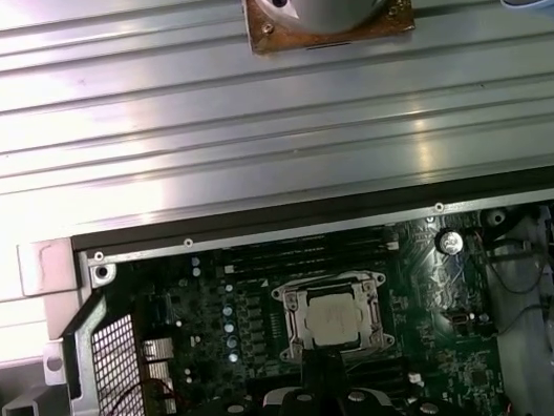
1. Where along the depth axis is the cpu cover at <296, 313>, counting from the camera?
36.8 centimeters
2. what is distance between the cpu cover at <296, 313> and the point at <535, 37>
35.3 centimeters
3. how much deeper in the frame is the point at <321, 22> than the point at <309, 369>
23.2 centimeters
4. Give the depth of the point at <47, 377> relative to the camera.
24.5 centimeters
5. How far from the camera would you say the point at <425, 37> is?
39.8 centimeters
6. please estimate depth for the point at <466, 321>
36.6 centimeters
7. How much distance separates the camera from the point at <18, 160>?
41.7 centimeters
